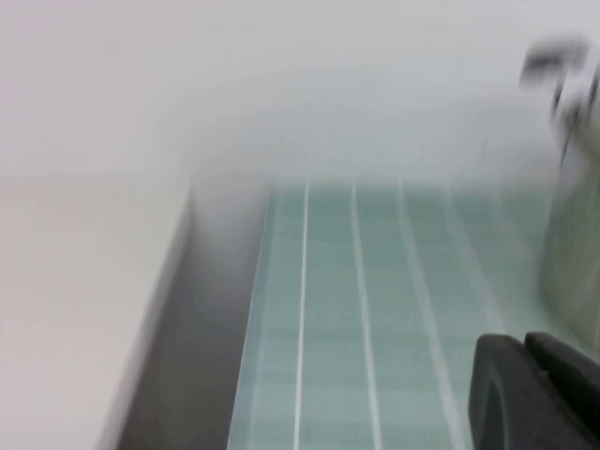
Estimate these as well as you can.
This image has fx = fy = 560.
<question>The surface at (x=46, y=46) — depth? A rough figure will do.</question>
<answer>53cm</answer>
<question>The surface at (x=74, y=215) — depth? A rough figure will do.</question>
<answer>55cm</answer>
<question>The surface at (x=229, y=216) — depth? A rough figure will do.</question>
<answer>63cm</answer>
<question>The surface at (x=69, y=369) — depth? A rough figure will do.</question>
<answer>38cm</answer>
<question>The surface at (x=459, y=186) — depth? A rough figure will do.</question>
<answer>61cm</answer>
<question>The surface at (x=277, y=215) — depth? A rough figure will do.</question>
<answer>56cm</answer>
<question>How much is the distance from the surface at (x=74, y=215) to the surface at (x=229, y=216)? A rough figure will do.</question>
<answer>16cm</answer>
<question>how far apart the surface at (x=69, y=369) and the surface at (x=459, y=186)
A rough figure will do.</question>
<answer>42cm</answer>
